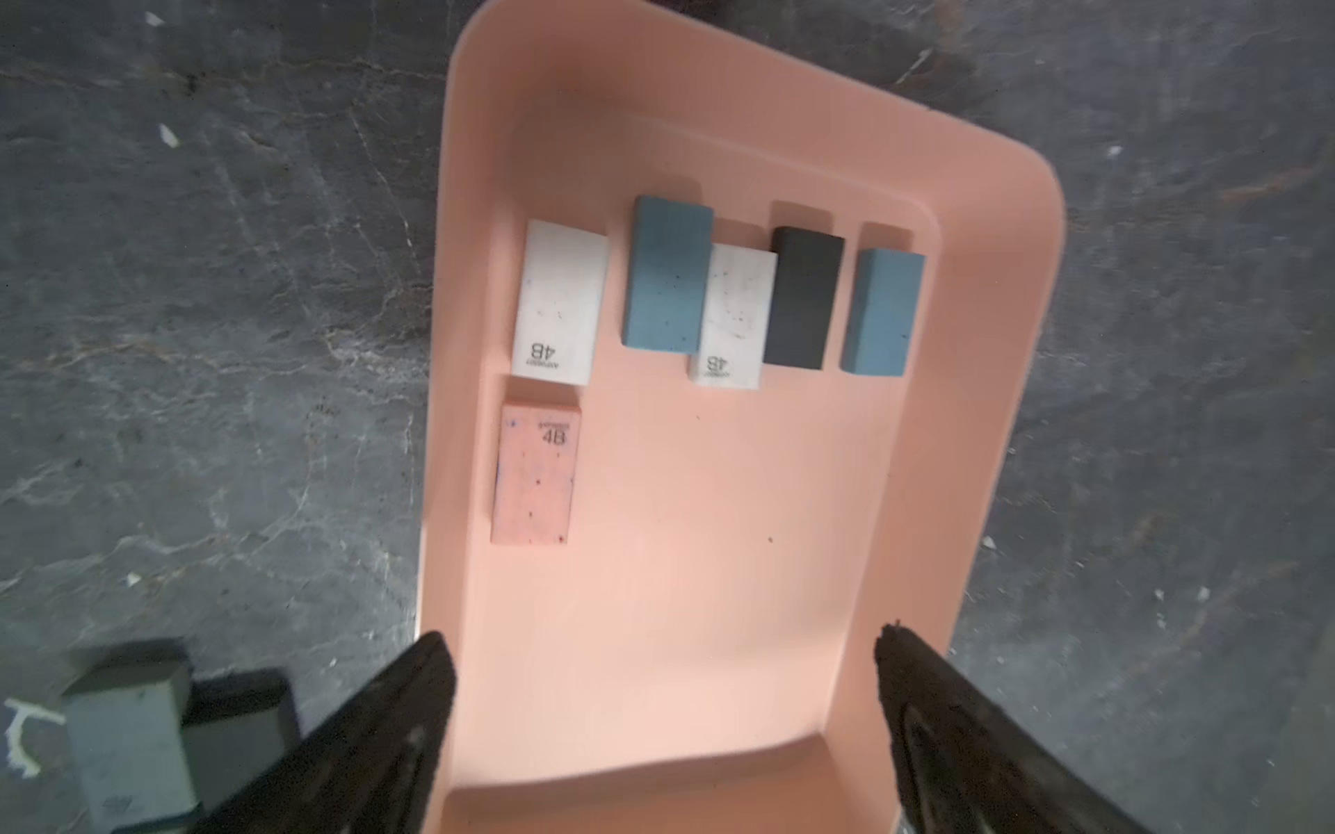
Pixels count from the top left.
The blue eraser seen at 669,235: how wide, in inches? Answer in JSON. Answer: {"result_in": 1.0}
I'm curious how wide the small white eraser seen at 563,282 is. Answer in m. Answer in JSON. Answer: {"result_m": 0.023}
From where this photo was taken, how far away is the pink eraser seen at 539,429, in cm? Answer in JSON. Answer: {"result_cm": 14.7}
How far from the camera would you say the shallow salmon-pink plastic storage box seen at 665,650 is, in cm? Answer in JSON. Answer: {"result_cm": 18.6}
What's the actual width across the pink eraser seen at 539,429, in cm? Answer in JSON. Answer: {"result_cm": 2.4}
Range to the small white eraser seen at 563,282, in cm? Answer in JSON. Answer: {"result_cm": 13.9}
